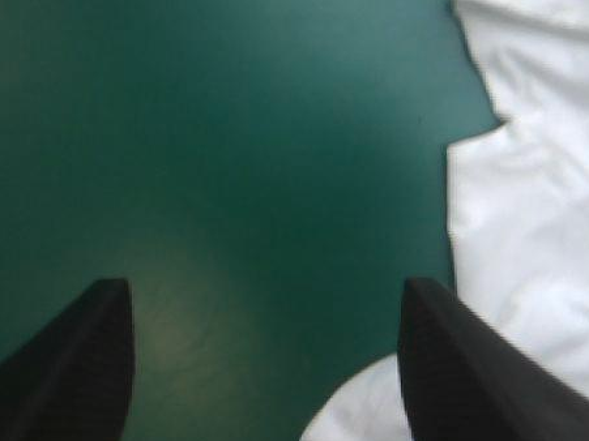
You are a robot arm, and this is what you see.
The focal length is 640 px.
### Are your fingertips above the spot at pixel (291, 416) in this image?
Yes.

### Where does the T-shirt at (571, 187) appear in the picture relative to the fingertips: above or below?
Above.

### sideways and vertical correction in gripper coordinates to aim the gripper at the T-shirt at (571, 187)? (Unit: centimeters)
Right 12.0 centimeters, then down 3.1 centimeters.

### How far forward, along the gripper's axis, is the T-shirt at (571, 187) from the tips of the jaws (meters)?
0.132 meters.

